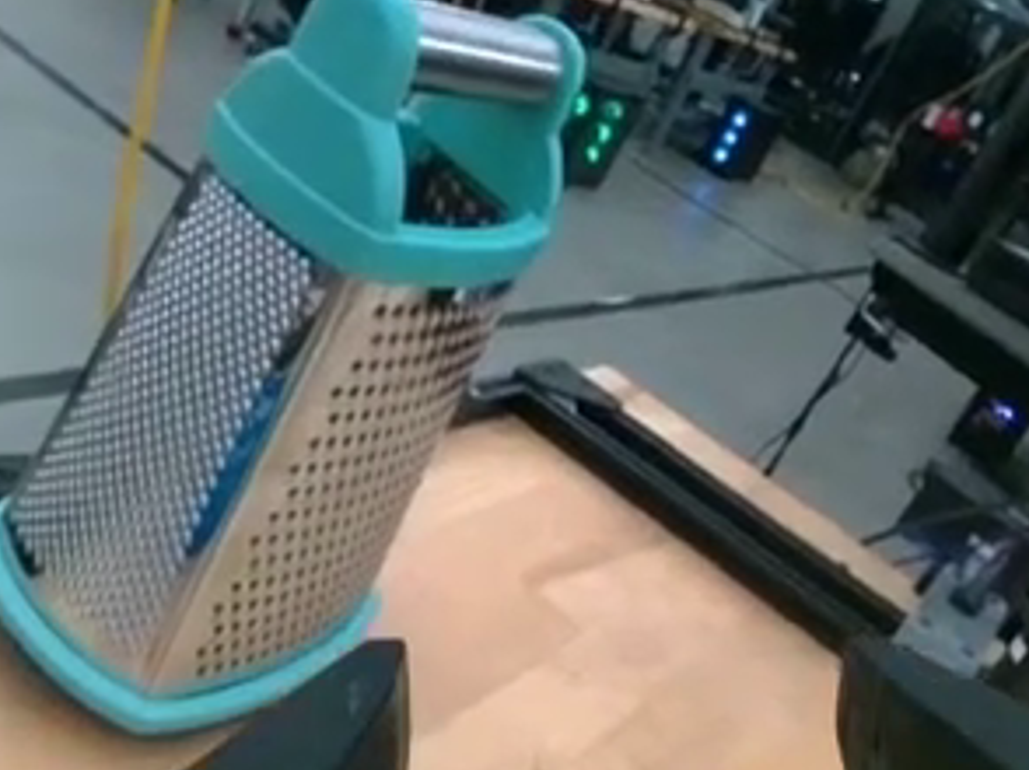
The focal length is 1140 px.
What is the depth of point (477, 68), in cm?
33.4
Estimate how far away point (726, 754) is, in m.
0.542
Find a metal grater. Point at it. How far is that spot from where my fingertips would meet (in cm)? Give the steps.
Where the fingertips would meet: pixel (622, 679), depth ≈ 11.0 cm
Metal grater: pixel (183, 540), depth ≈ 35.7 cm
Forward = object depth - fingertip depth = 35.7 - 11.0 = 24.7 cm
Right of the fingertips ≈ -11.5 cm
Down from the fingertips ≈ 0.0 cm
Total distance = √(forward² + right² + down²) = √(24.7² + (-11.5)² + 0.0²) = 27.2 cm
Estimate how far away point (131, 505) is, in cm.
36.2
